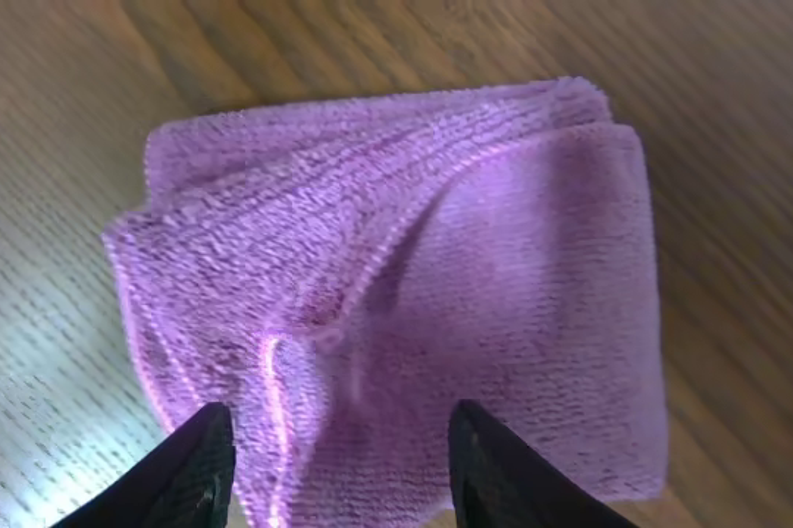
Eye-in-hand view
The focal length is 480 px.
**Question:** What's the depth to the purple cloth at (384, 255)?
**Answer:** roughly 12.5 centimeters

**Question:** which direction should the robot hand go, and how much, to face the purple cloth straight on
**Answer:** right 1.3 centimeters, up 2.1 centimeters

